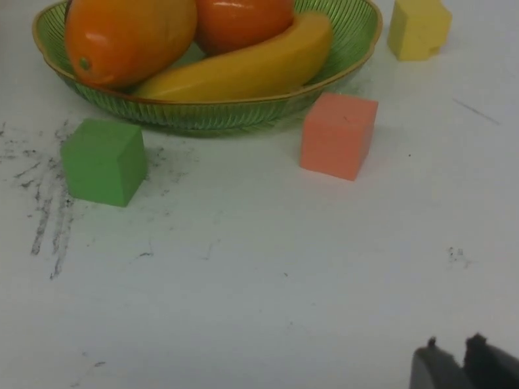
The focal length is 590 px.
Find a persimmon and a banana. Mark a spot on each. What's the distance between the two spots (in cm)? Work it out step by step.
Persimmon: pixel (239, 23), depth ≈ 41.7 cm
Banana: pixel (265, 69), depth ≈ 40.2 cm
Offset in the image plane ≈ 4.0 cm
Depth offset = 41.7 - 40.2 = 1.5 cm
Total distance = sqrt(offset in the image plane^2 + depth offset^2) = sqrt(4.0^2 + 1.5^2) = 4.3 cm
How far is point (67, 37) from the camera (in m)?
0.365
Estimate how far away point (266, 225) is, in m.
0.334
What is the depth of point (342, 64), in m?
0.432
